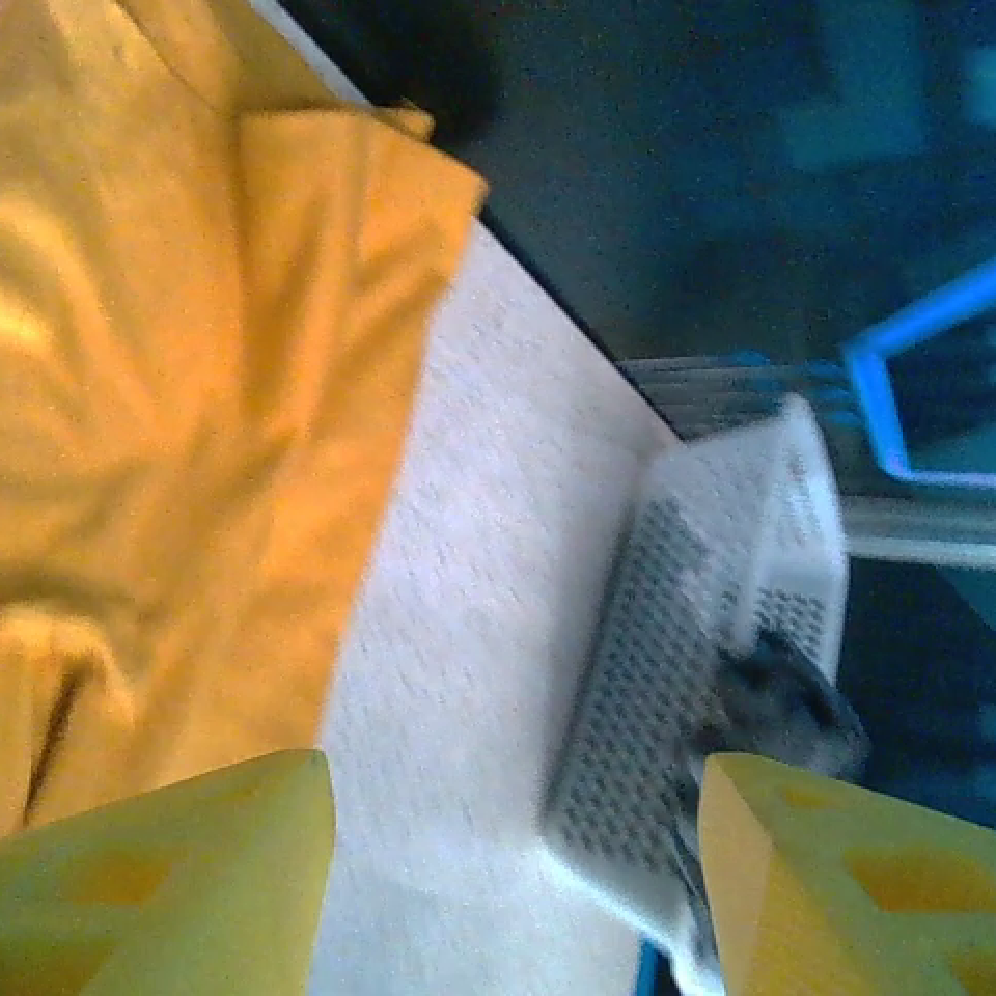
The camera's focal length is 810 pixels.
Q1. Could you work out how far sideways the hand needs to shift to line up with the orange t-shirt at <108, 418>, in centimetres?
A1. Left 11.7cm.

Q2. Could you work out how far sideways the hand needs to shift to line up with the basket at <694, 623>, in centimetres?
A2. Right 10.1cm.

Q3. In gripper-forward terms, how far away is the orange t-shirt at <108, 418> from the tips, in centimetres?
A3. 14.5cm.

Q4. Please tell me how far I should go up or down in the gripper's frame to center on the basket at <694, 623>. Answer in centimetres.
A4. Down 20.0cm.

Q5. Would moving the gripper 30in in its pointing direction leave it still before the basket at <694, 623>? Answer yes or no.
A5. No.

